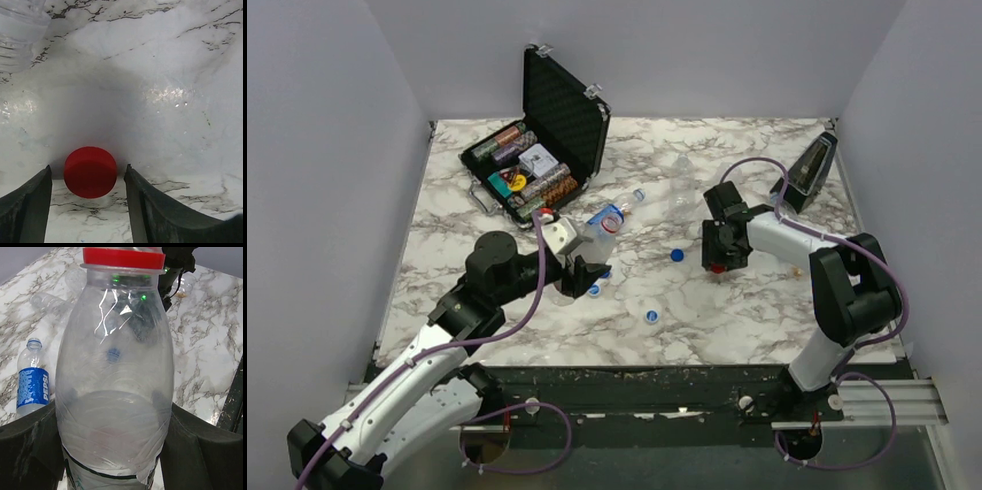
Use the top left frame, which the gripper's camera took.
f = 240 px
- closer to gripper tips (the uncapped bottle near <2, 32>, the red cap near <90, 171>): The red cap.
